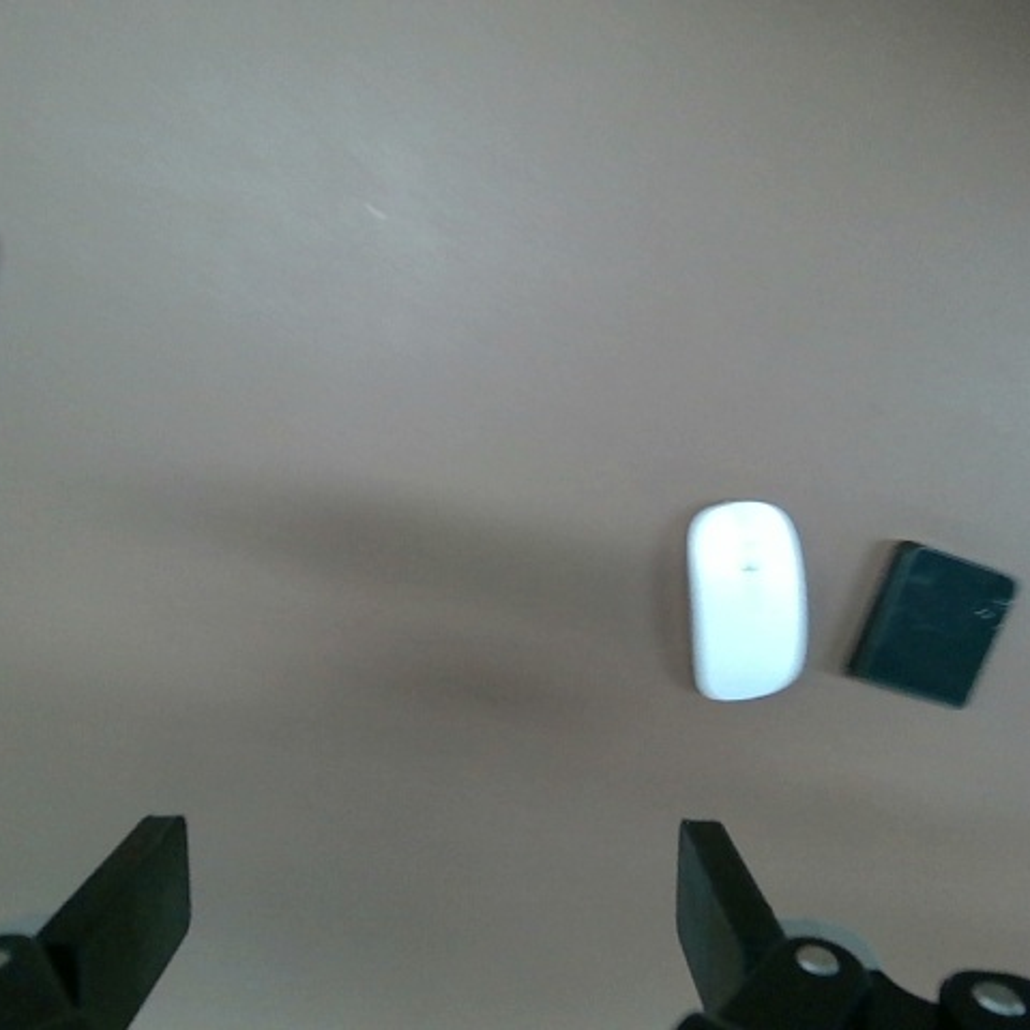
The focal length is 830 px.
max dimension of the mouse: 11 centimeters.
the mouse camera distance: 45 centimeters.
